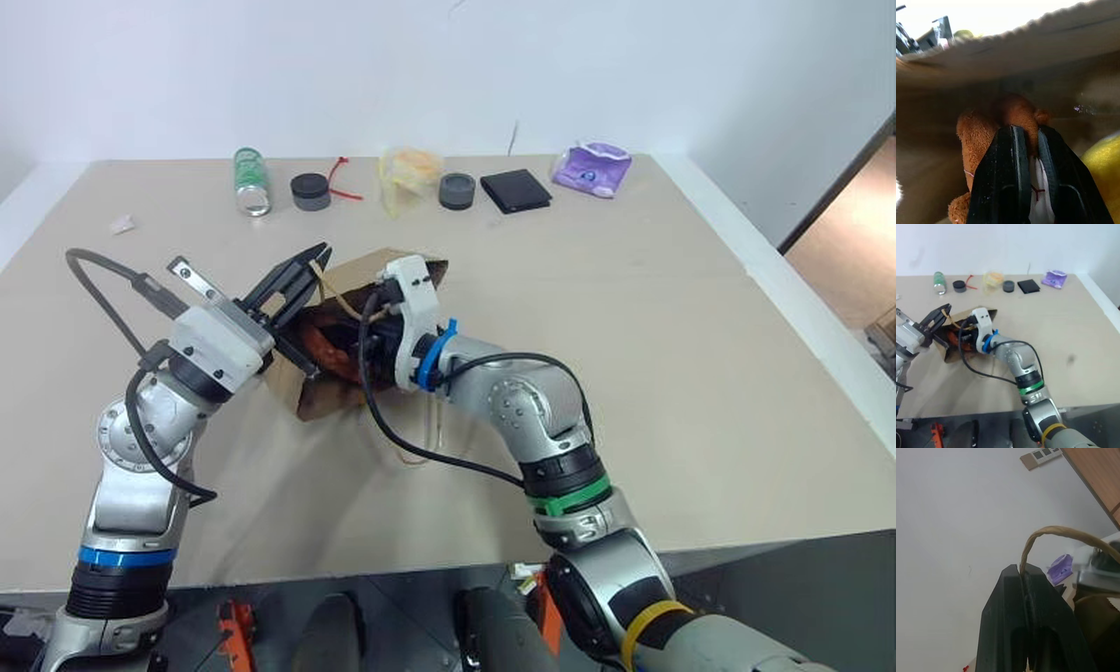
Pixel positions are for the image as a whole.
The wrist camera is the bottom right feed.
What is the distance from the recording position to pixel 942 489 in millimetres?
785

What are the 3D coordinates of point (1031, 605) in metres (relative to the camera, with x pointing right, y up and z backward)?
(0.008, -0.016, -0.064)

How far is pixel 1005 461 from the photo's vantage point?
3.095ft

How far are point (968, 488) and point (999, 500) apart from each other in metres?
0.152

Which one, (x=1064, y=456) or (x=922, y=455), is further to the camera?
(x=1064, y=456)

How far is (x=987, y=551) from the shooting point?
787 mm

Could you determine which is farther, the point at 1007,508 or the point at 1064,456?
the point at 1064,456

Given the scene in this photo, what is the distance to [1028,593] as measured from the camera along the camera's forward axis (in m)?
0.069

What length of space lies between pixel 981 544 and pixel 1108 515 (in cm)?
92.4

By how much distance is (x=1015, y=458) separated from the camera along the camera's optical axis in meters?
0.978

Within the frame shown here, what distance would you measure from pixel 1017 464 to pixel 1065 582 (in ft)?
2.254

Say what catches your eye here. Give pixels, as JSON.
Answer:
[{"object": "tan cord handle", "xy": [1049, 532]}]

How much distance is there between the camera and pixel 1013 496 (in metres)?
0.904

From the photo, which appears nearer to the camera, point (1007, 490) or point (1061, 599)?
point (1061, 599)

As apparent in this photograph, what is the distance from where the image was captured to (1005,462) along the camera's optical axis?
37.07 inches

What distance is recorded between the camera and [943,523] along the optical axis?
2.485 feet

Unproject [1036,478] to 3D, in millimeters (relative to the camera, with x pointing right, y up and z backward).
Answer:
(159, 449, -1010)

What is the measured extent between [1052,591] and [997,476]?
3.056 ft
